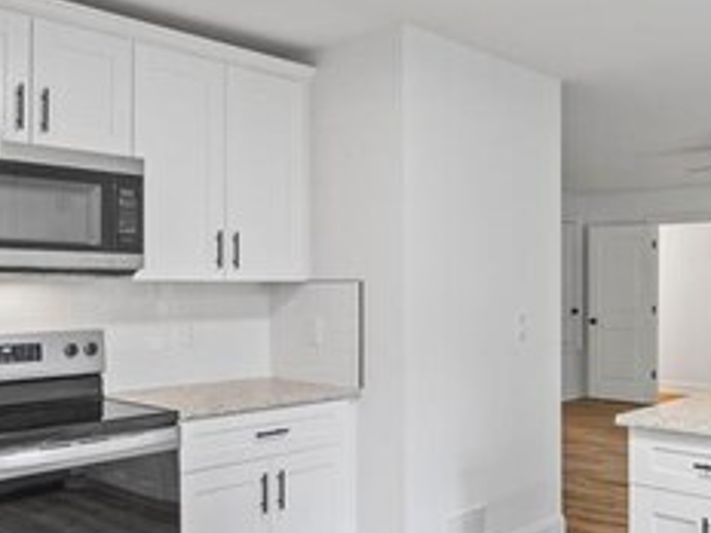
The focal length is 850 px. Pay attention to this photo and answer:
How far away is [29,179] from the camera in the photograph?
289 centimetres

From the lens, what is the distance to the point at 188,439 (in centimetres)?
307

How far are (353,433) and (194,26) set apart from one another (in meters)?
1.82

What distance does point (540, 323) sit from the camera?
4151mm

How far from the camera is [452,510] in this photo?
3642 millimetres

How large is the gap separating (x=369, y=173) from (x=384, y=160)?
0.10 m

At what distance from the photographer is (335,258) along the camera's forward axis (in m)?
3.73

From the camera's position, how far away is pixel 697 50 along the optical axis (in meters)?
3.68

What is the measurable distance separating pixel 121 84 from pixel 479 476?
2236 mm

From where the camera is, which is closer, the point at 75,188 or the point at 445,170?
the point at 75,188

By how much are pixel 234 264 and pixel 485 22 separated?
1.41 metres

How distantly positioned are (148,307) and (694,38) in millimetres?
2553

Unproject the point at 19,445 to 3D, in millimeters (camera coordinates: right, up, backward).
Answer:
(-978, -527, -2539)

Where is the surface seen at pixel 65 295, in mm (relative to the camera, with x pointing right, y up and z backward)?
(-1126, -116, -3387)

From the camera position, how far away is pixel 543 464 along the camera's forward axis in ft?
13.7

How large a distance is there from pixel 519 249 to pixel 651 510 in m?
1.57

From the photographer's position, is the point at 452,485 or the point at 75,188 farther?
the point at 452,485

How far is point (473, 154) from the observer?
3.76 metres

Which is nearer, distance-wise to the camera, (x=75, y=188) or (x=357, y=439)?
(x=75, y=188)

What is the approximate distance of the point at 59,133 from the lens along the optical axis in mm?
3053

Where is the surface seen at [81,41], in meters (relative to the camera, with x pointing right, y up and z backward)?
(-0.98, 0.81, -3.11)
